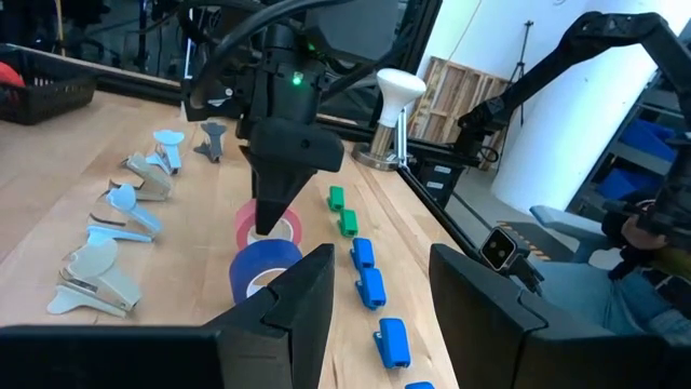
- Pixel (379, 220) and pixel (635, 66): how much farther off is the second one?
- 1657 mm
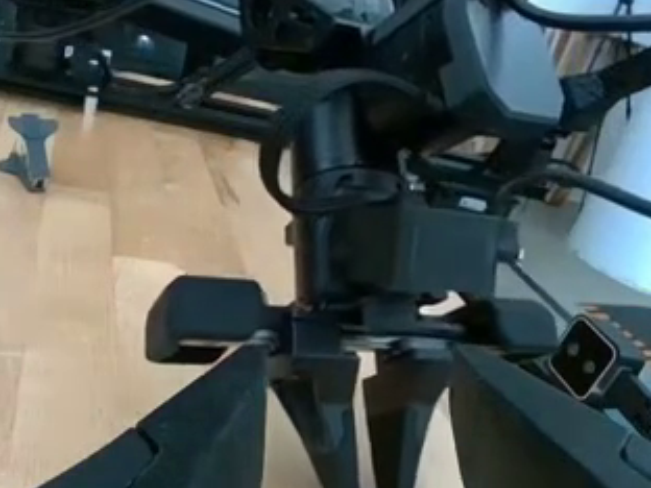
- Pixel (220, 486) and pixel (307, 21): how much farther off is the second one?
- 249 mm
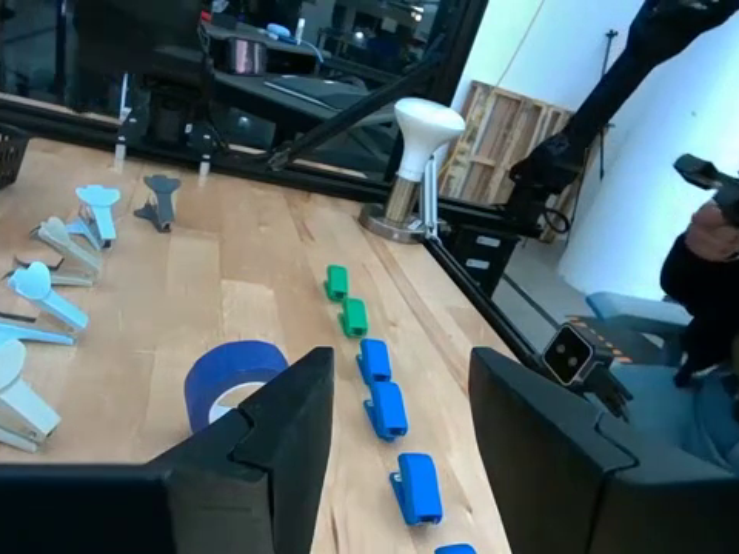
- Pixel (156, 320) and pixel (513, 116): how much farther off is the second one?
- 3245 mm
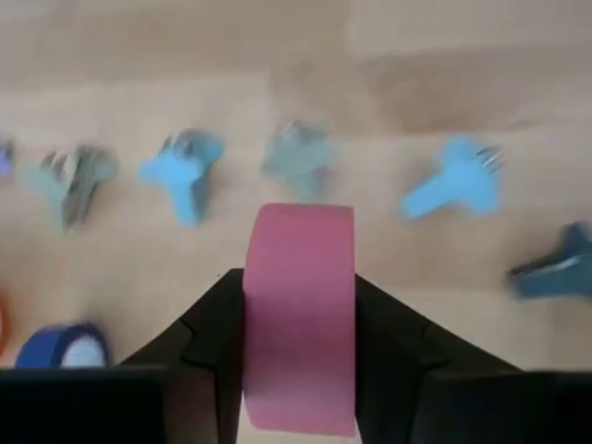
- Pixel (292, 142) and pixel (502, 91): how much farther off is the second one?
- 33 mm
